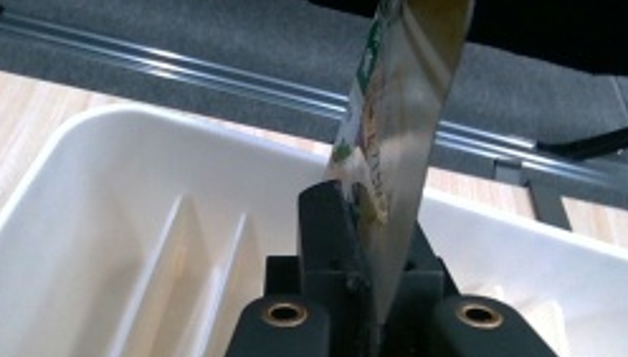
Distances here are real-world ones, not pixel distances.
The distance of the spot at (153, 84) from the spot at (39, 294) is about 1.11 metres.
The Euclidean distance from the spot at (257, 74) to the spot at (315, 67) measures 0.16 metres.
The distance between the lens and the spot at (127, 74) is 1.22 metres.
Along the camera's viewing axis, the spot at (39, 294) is 0.18 metres out.
